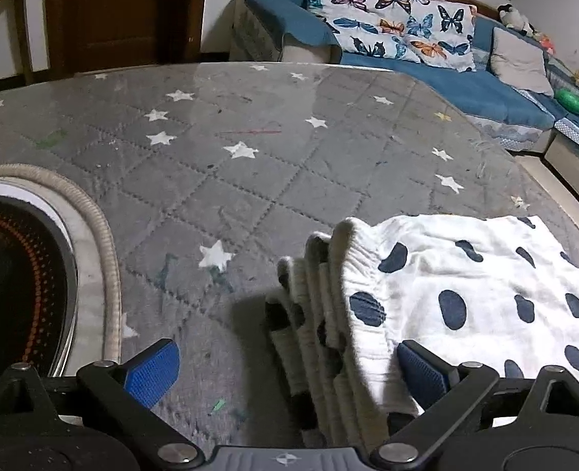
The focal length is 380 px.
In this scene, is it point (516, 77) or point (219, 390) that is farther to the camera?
point (516, 77)

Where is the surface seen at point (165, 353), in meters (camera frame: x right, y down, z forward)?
(-0.042, 0.040, 0.118)

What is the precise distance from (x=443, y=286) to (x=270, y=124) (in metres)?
0.235

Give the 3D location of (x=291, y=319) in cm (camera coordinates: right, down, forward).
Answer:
(0.1, 4.0, 17.8)

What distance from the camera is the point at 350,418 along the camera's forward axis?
0.126 m

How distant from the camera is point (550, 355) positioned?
0.174 m

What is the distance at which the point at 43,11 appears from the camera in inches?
54.91

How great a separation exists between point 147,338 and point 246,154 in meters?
0.180

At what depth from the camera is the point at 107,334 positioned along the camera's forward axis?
0.583 ft

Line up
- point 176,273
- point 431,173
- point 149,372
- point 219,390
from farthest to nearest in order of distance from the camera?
point 431,173 → point 176,273 → point 219,390 → point 149,372

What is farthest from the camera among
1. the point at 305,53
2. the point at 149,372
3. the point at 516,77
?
the point at 516,77

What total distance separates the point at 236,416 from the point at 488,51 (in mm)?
2801

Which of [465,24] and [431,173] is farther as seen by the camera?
[465,24]

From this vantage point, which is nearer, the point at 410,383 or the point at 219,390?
the point at 410,383

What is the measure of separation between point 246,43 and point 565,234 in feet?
5.366

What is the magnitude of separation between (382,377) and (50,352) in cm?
16.5

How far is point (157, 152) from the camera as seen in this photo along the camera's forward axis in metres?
0.293

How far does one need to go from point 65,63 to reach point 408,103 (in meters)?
2.063

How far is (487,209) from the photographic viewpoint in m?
0.316

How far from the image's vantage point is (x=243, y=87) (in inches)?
16.02

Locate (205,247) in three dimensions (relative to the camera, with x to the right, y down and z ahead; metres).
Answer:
(-0.052, 0.007, 0.230)

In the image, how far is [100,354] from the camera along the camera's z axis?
0.170 meters

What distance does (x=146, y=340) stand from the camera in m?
0.179
